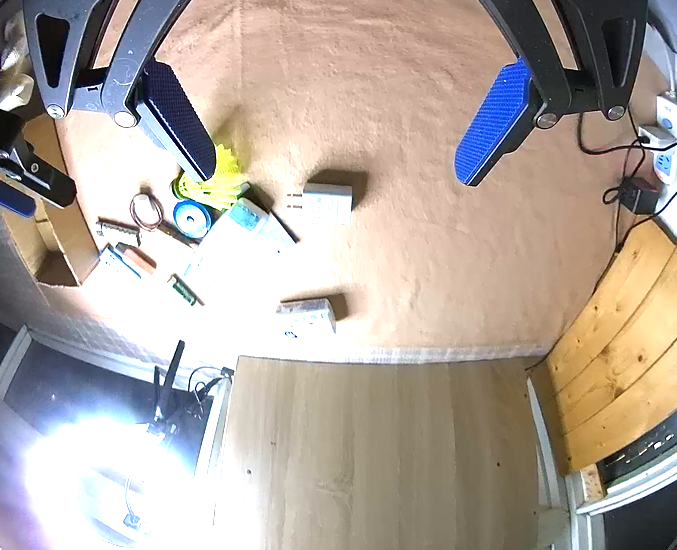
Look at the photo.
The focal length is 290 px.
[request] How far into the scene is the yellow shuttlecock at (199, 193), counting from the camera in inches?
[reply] Relative to the camera, the yellow shuttlecock at (199, 193) sits at a depth of 9.3 inches.
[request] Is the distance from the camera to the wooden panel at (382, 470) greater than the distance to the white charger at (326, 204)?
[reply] Yes.
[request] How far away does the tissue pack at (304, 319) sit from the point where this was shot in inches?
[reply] The tissue pack at (304, 319) is at a depth of 14.3 inches.
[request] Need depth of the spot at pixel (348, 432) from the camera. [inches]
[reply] In camera coordinates, the spot at pixel (348, 432) has a depth of 16.1 inches.
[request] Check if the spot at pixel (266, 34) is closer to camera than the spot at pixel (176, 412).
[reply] Yes.
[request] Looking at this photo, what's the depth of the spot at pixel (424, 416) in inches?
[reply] Along the camera's viewing axis, the spot at pixel (424, 416) is 16.7 inches out.
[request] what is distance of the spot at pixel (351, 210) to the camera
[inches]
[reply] The distance from the camera to the spot at pixel (351, 210) comes out to 11.5 inches.
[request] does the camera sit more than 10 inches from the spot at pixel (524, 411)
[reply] Yes.
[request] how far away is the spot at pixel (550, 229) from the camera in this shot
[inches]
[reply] The camera depth at the spot at pixel (550, 229) is 11.4 inches.
